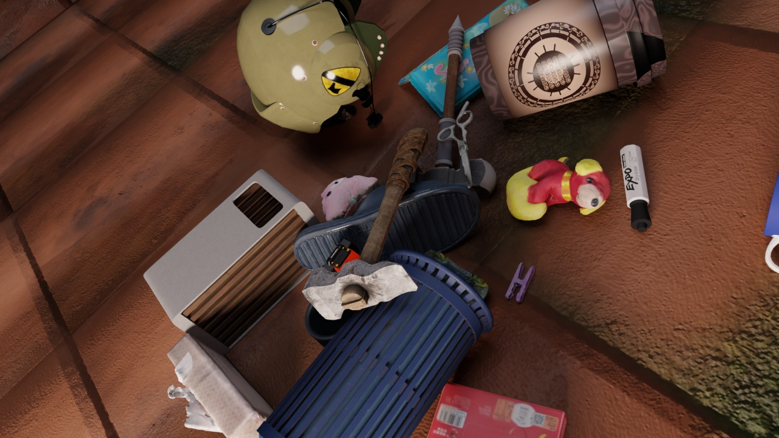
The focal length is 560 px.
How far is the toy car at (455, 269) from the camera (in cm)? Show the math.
Edge pixels: (429, 250), (487, 296)
Actual size parallel to the image plane ≈ 9.2 cm
Size in the image = √((487 - 429)² + (296 - 250)²) = 74 px
Depth = focal length × actual size / size in the image = 560 × 9.2 / 74 = 69.6 cm
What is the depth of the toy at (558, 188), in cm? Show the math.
Edge pixels: (506, 193), (610, 182)
Actual size parallel to the image plane ≈ 13.4 cm
Size in the image = √((610 - 506)² + (193 - 182)²) = 105 px
Depth = focal length × actual size / size in the image = 560 × 13.4 / 105 = 71.5 cm
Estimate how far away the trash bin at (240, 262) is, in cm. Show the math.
Edge pixels: (174, 325), (302, 201)
Actual size parallel to the image plane ≈ 25.7 cm
Size in the image = √((302 - 174)² + (325 - 201)²) = 178 px
Depth = focal length × actual size / size in the image = 560 × 25.7 / 178 = 80.9 cm
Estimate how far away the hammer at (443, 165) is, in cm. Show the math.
Edge pixels: (457, 16), (428, 180)
Actual size parallel to the image plane ≈ 25.2 cm
Size in the image = √((457 - 428)² + (180 - 16)²) = 167 px
Depth = focal length × actual size / size in the image = 560 × 25.2 / 167 = 84.5 cm
